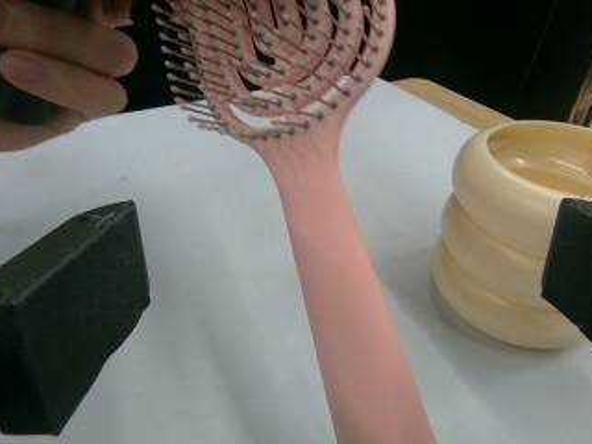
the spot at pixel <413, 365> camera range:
8.5 inches
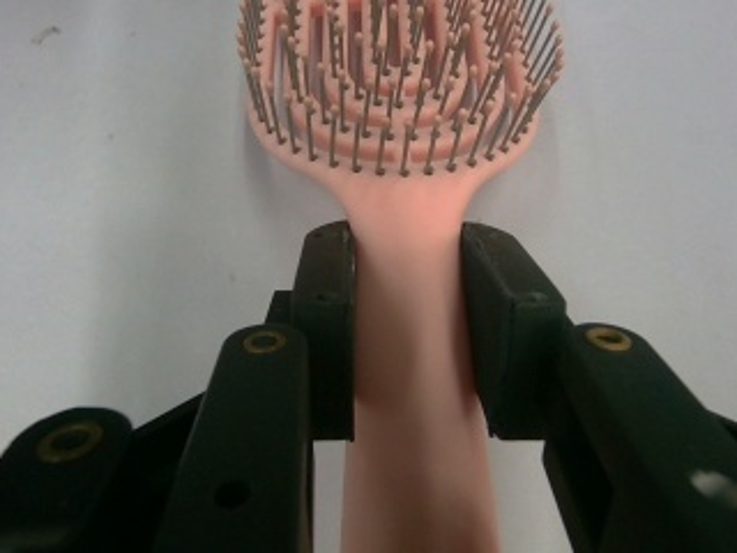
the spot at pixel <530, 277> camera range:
3.3 inches
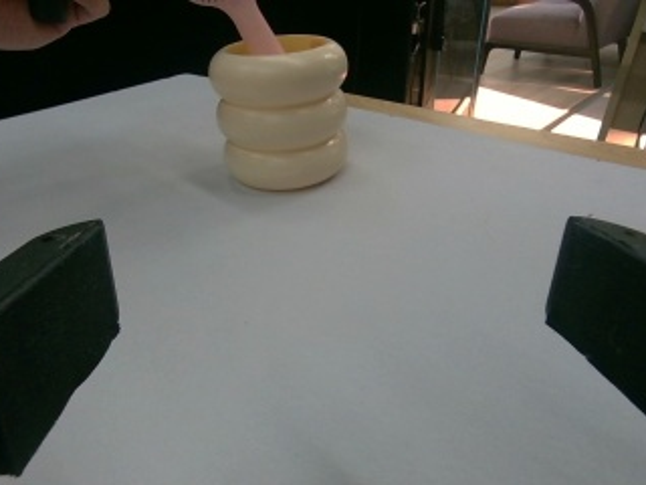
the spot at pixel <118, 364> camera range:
8.0 inches
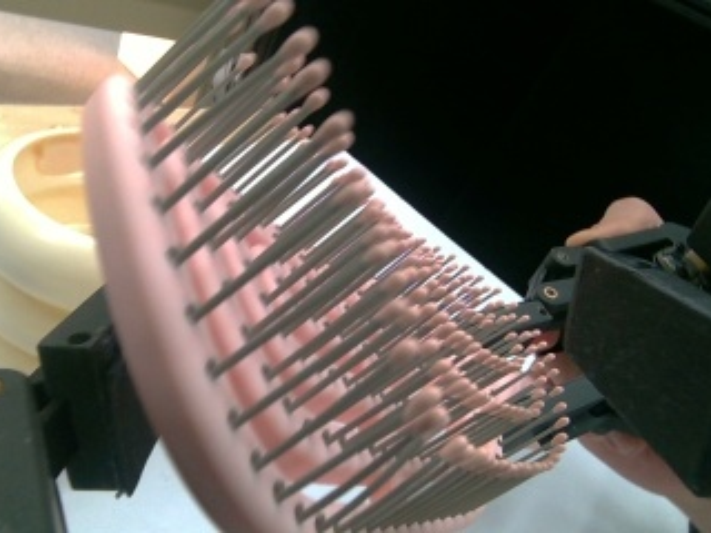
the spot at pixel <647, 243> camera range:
7.7 inches
